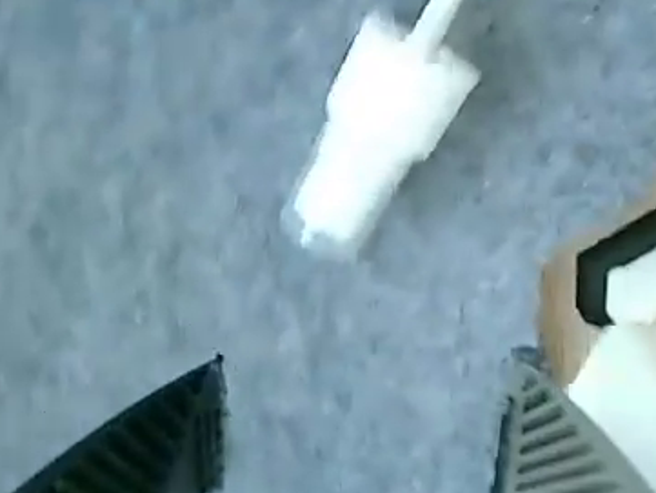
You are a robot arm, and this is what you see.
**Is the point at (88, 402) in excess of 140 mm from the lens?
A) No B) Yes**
B)

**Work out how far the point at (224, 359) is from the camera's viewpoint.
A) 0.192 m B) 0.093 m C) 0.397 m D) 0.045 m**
A)

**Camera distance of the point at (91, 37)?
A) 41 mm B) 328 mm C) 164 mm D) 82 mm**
C)

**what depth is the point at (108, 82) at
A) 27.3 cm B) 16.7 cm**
B)

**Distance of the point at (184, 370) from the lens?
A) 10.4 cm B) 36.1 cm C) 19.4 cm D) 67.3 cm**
C)

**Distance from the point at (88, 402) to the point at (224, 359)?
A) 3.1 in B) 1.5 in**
B)

